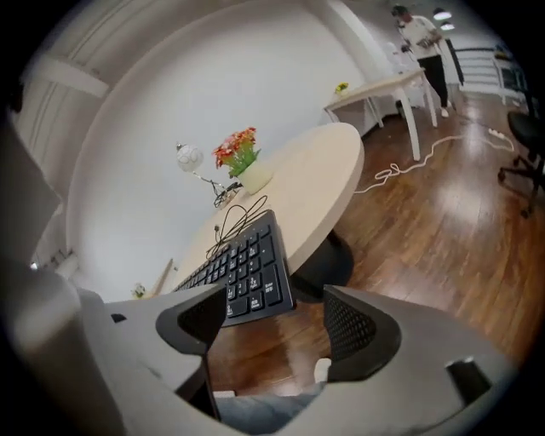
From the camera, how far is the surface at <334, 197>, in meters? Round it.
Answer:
0.17
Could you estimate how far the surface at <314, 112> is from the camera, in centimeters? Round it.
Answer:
125
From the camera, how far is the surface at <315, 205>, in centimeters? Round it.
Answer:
18
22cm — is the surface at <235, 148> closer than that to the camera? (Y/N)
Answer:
N.
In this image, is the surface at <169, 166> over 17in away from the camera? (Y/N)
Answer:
Y.
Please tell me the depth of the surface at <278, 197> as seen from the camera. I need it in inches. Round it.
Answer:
11
